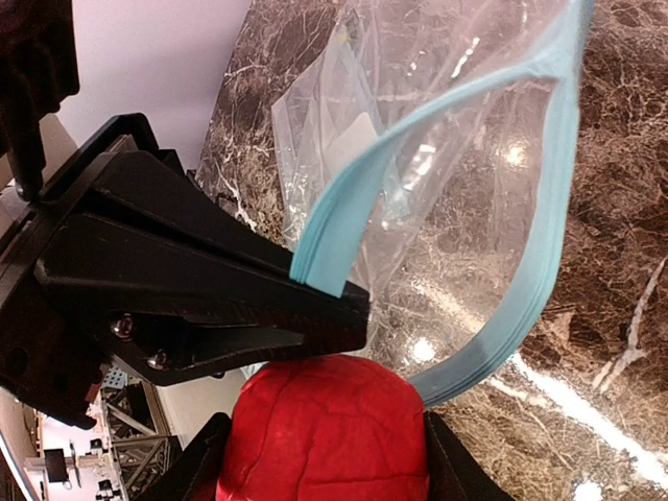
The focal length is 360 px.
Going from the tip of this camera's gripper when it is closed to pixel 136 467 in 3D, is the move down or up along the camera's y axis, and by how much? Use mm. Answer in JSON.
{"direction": "down", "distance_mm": 1982}

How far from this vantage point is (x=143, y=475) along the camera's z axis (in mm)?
2610

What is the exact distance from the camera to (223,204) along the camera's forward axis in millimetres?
481

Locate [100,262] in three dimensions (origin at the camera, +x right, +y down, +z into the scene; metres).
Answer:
(-0.049, 0.002, 0.068)

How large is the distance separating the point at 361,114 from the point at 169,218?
9.00 inches

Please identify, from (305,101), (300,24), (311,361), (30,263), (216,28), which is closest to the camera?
(30,263)

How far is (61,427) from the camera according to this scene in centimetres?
259.6

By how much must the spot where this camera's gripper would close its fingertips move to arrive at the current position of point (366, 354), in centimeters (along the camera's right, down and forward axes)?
(3.1, 2.4, 16.2)

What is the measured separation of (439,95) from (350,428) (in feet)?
0.696

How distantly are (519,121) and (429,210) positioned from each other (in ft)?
0.262

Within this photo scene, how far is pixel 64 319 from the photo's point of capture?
0.243ft

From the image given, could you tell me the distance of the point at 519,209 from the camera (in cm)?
17.2

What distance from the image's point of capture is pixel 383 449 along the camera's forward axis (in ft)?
0.237

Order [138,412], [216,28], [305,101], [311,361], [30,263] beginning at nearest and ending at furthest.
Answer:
[30,263]
[311,361]
[305,101]
[216,28]
[138,412]

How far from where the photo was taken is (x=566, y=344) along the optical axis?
147mm

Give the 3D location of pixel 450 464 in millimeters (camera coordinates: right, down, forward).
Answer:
(28, 47, 65)

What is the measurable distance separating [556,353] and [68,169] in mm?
222

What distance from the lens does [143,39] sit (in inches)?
18.31

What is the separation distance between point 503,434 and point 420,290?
0.343 ft

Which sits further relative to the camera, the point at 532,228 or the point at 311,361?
the point at 532,228

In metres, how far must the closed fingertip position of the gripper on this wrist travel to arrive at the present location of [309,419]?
0.024

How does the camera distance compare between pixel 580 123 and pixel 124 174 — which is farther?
pixel 580 123

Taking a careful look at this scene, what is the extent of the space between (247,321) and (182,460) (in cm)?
3.6

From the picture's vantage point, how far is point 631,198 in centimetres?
12.4

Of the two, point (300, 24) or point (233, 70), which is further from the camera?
point (233, 70)

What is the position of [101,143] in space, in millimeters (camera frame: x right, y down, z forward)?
(-78, -38, 105)

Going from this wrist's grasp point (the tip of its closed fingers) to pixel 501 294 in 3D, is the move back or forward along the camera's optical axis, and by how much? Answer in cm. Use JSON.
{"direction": "forward", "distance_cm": 8.5}
